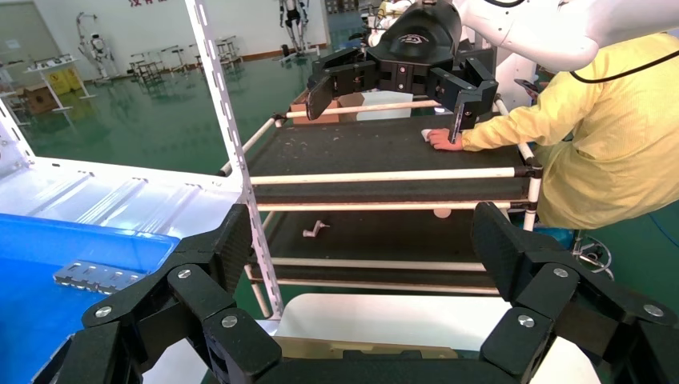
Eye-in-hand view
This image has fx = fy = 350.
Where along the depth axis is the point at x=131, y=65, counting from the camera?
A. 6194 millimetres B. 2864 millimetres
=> A. 6194 millimetres
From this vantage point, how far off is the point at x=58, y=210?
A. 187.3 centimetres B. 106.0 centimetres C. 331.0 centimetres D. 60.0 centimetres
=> D. 60.0 centimetres
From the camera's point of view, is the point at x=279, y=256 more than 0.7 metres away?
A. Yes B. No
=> A. Yes
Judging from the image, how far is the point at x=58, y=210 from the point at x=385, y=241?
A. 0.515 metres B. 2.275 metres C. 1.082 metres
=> C. 1.082 metres
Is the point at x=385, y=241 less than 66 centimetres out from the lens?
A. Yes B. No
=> B. No
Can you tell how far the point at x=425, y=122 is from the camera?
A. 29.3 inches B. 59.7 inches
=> B. 59.7 inches
